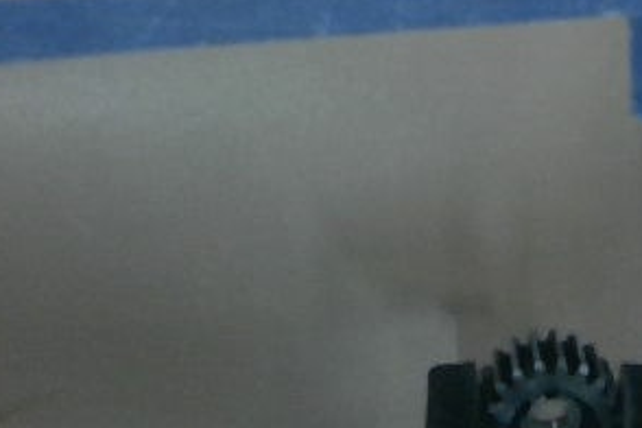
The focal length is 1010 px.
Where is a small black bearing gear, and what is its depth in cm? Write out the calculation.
Position in the image: (547, 387)
Edges: (485, 412), (616, 412)
Span in pixels = 616 − 485 = 131 px
Real span ≈ 1.8 cm
Distance from the camera = focal length × real span ÷ span in pixels = 1010 × 1.8 ÷ 131 = 13.9 cm
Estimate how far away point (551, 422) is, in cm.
14.2
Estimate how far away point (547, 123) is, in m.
0.163
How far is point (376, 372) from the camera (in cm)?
16.8
